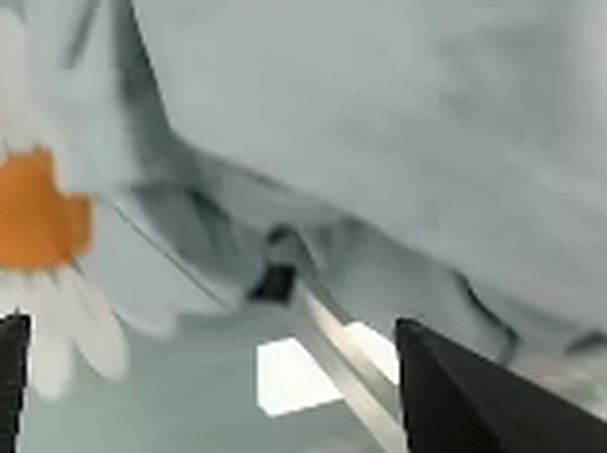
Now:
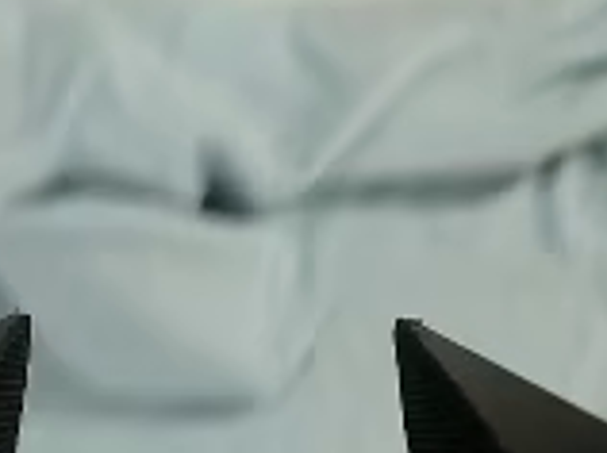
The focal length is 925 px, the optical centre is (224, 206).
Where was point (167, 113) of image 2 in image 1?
out of view
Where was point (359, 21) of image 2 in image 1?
out of view
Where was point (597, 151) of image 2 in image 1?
out of view
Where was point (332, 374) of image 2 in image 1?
out of view
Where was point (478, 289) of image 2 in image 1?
out of view
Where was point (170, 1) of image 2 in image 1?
out of view
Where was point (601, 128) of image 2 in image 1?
out of view
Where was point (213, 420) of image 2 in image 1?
out of view
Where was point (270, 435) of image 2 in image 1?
out of view
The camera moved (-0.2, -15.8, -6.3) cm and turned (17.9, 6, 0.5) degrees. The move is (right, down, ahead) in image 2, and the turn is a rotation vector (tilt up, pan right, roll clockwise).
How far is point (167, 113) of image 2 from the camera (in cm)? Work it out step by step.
Match in image 1: out of view, so can't triangulate
Estimated depth: about 35.6 cm
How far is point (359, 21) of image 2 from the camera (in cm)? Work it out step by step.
Match in image 1: out of view, so can't triangulate
Estimated depth: about 39.9 cm
